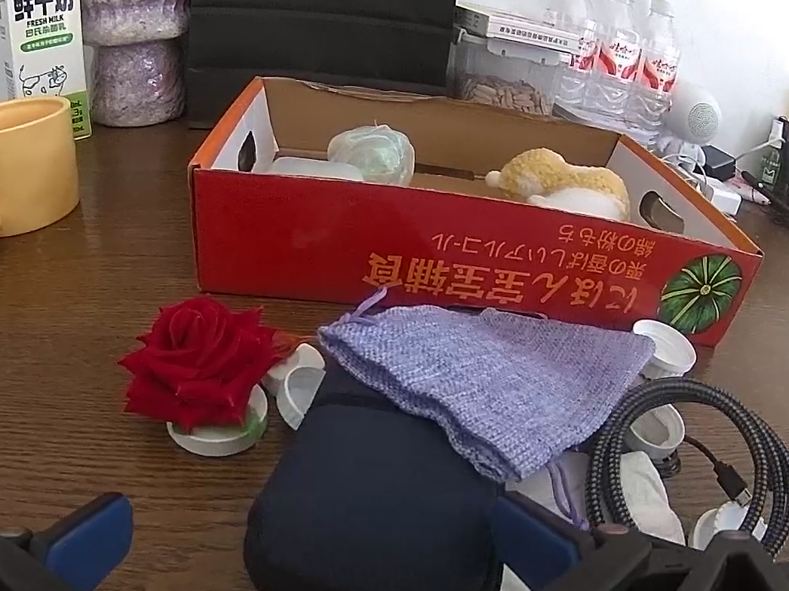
Does moving the yellow plush a short way to the left in the image take it farther from the yellow mug?
Answer: No
From the camera's view, a person staring at the yellow plush hears 'look at the yellow mug'. Which way do they turn, left or right?
Answer: Left
If you read the image row by row starting at the top edge, which of the red fabric rose at x=200, y=362 or the yellow plush comes up first?
Answer: The yellow plush
